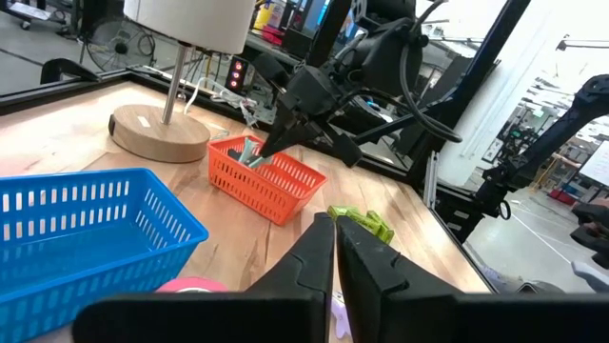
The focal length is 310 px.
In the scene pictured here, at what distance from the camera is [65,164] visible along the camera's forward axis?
13.88 inches

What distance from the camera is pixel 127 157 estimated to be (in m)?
0.42

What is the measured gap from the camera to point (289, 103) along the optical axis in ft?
1.24

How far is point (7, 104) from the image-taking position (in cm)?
39.1

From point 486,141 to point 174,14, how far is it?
3.88 m

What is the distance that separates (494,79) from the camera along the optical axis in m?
3.41

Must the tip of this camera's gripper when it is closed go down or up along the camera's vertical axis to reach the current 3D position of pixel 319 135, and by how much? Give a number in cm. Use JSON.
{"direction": "up", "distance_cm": 6.9}

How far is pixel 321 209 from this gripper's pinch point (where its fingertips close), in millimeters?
402

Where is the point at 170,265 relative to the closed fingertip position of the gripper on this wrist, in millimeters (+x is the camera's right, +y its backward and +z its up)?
(-122, -142, -55)

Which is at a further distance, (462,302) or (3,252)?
(3,252)

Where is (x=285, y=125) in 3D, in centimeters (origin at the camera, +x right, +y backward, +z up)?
(-2.8, -40.4, 6.4)

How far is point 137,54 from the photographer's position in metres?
3.25

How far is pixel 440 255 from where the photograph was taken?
0.53 metres

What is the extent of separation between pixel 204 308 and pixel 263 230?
14.40 inches

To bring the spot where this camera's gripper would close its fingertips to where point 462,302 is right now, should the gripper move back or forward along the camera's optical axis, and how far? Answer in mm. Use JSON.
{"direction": "back", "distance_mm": 74}

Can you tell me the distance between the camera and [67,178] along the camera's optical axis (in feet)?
0.82

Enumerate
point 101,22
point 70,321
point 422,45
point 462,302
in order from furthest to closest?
point 101,22, point 422,45, point 70,321, point 462,302

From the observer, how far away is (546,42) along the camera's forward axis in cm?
310.3

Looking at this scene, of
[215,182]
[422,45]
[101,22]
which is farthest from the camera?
[101,22]

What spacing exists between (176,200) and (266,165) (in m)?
0.24

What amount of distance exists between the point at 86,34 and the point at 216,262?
12.065 feet

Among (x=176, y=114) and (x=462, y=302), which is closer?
(x=462, y=302)

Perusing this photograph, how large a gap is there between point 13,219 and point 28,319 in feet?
0.30

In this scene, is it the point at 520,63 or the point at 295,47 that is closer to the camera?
the point at 295,47

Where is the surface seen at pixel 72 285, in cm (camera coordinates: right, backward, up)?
(-14.6, -19.0, -6.9)

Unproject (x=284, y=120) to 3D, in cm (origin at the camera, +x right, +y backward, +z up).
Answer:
(-3.0, -40.0, 7.0)

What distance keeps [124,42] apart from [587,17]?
16.419ft
